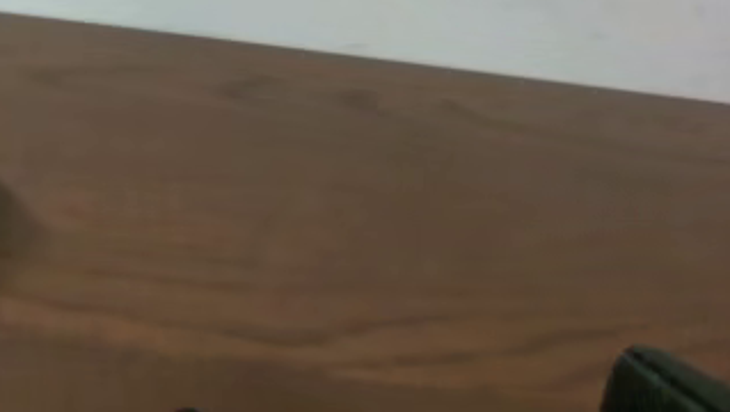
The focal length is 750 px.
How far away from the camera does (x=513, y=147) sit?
55.0 cm

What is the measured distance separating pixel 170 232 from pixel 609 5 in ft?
1.384

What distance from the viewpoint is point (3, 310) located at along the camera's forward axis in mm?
316

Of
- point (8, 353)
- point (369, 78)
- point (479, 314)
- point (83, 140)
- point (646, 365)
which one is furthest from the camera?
point (369, 78)

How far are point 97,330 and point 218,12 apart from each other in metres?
0.343

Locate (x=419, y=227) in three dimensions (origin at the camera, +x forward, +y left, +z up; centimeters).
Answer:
(44.3, -2.9, -1.2)

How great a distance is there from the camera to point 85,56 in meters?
0.533

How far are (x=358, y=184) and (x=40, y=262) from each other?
0.653 feet

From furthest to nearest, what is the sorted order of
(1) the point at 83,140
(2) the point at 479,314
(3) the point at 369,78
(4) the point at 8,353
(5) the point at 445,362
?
(3) the point at 369,78 > (1) the point at 83,140 > (2) the point at 479,314 > (5) the point at 445,362 > (4) the point at 8,353

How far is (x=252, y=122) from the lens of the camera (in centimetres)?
50.3

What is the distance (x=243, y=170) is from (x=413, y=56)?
23.7cm

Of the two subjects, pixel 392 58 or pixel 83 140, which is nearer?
pixel 83 140

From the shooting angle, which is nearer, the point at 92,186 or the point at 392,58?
the point at 92,186

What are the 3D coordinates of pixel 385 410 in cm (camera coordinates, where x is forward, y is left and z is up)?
(32.7, -0.7, -8.5)

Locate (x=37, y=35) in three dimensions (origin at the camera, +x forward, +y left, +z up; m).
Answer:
(0.541, 0.256, 0.133)

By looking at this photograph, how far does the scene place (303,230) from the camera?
1.363ft

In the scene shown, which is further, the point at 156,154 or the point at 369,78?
the point at 369,78

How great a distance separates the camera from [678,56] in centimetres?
66.4

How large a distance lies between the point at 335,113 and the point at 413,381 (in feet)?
0.802

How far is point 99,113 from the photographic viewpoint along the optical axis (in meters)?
0.469

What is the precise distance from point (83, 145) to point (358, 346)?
0.697 feet

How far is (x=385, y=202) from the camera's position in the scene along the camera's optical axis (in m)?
0.458

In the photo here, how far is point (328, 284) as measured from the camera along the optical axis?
1.260ft
